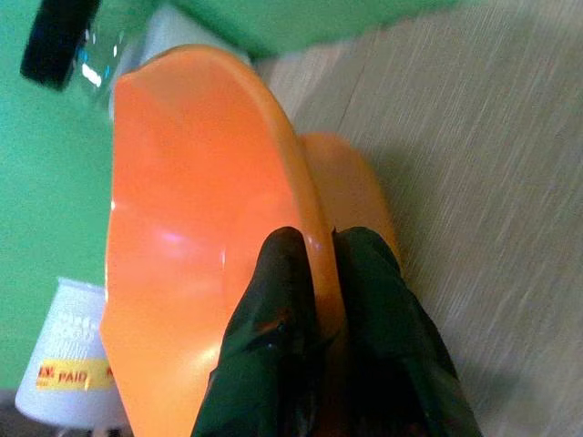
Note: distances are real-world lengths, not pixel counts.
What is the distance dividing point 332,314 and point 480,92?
0.398 feet

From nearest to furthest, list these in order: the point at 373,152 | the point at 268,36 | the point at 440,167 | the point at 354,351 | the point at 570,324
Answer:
1. the point at 354,351
2. the point at 570,324
3. the point at 440,167
4. the point at 373,152
5. the point at 268,36

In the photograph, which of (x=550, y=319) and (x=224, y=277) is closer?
(x=550, y=319)

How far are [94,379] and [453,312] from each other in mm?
205

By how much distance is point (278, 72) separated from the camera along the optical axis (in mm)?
257

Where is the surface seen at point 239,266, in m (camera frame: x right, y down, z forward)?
(-0.028, 0.028, 0.198)

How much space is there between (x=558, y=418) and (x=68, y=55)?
0.992 feet

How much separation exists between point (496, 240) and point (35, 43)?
0.278m

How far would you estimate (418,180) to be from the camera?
0.505 feet

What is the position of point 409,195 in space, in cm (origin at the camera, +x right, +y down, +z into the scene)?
(5.0, -0.8, 15.5)

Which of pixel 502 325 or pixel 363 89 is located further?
pixel 363 89

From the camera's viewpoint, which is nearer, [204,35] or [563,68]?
[563,68]

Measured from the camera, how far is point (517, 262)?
4.54 inches

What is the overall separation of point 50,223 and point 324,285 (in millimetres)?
392

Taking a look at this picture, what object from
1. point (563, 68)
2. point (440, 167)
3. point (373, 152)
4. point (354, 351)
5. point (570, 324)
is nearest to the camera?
point (354, 351)

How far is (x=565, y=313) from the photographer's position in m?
0.102

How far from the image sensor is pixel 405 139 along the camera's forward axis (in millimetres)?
166

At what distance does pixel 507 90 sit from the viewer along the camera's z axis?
13.5 cm

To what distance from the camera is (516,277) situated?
11.4 cm

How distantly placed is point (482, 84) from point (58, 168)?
0.369 metres

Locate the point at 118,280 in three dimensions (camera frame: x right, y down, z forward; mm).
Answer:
(-103, 40, 220)

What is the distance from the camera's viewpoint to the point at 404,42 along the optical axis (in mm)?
177

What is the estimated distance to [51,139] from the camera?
346mm
